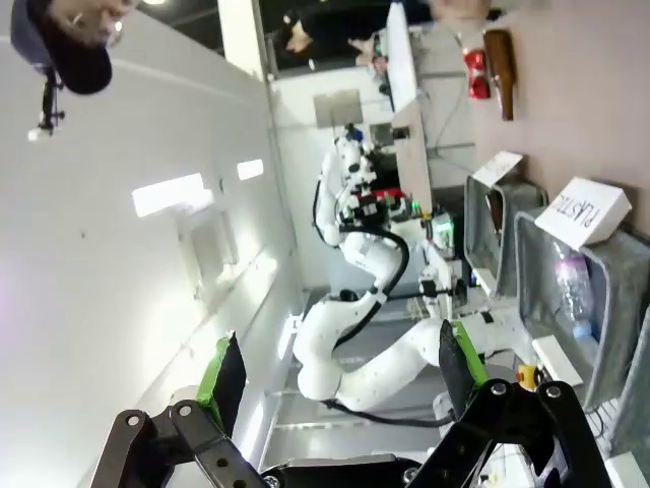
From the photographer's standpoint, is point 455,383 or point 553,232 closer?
point 455,383

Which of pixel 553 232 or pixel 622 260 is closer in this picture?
pixel 622 260

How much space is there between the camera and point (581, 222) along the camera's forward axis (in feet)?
1.160

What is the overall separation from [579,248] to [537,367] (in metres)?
0.617

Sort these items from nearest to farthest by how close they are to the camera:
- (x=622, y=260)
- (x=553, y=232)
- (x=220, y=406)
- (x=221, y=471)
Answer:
(x=221, y=471) < (x=220, y=406) < (x=622, y=260) < (x=553, y=232)

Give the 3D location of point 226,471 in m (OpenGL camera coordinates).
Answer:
(-0.021, -0.050, -0.074)

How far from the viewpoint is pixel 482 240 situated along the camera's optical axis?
810 mm

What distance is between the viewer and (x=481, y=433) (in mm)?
78

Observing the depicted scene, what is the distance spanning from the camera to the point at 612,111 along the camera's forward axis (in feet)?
1.031

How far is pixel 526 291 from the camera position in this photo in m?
0.554

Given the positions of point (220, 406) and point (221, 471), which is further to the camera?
point (220, 406)

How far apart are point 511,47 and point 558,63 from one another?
0.573 ft

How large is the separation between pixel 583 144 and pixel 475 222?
1.371 ft

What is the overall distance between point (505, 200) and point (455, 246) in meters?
1.124

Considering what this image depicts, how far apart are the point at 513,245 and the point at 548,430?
1.920 feet

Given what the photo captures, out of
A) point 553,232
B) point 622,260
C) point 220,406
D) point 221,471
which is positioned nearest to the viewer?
point 221,471

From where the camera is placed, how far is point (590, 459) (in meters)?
0.061

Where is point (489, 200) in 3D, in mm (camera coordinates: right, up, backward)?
(362, 115, -728)

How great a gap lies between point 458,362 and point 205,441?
0.086m

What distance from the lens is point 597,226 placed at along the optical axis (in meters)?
0.325

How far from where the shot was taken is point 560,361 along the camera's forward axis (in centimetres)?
43.9

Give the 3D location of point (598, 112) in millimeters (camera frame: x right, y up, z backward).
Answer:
(351, 179, -345)

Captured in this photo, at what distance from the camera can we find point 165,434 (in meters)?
0.089
